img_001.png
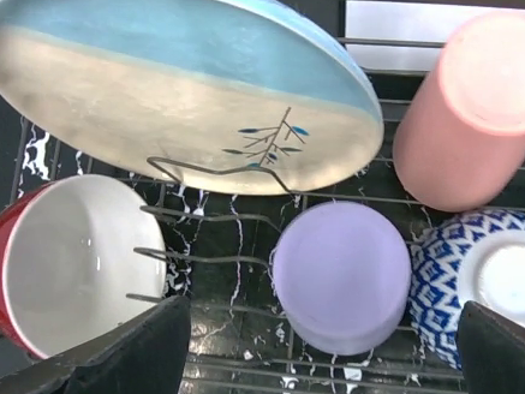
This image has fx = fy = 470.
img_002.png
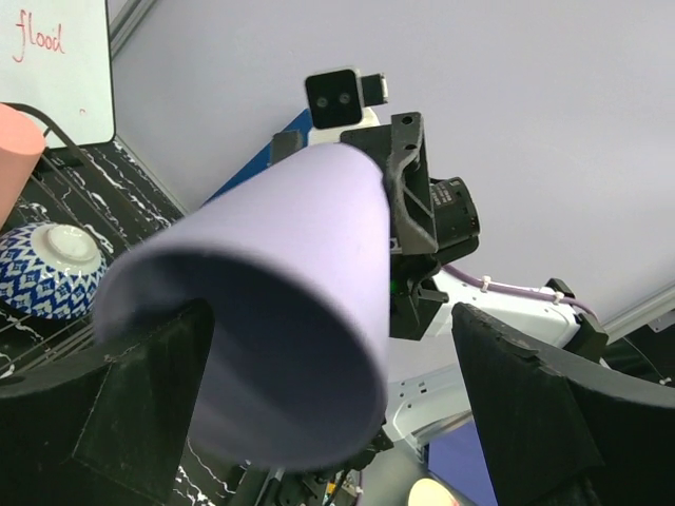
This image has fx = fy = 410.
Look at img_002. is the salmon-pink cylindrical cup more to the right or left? left
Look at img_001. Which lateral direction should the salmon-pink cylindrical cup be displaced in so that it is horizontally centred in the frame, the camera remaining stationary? left
